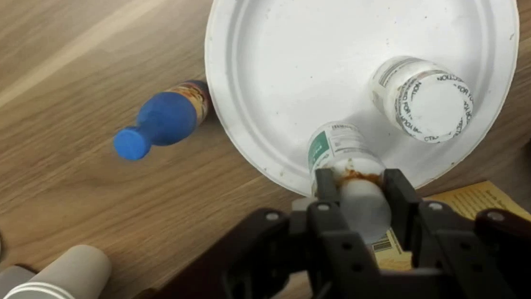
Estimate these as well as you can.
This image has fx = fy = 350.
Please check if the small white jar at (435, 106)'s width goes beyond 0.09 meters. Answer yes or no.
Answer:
no
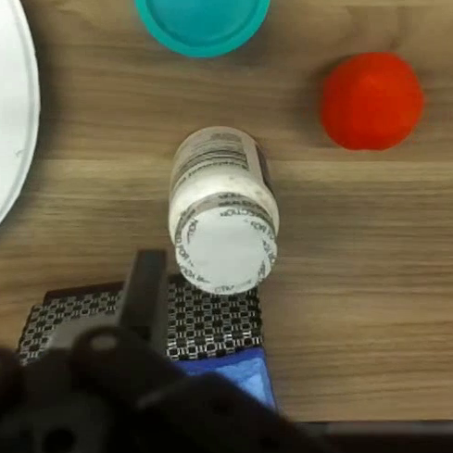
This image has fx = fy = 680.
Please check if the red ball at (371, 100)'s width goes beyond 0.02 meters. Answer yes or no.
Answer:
yes
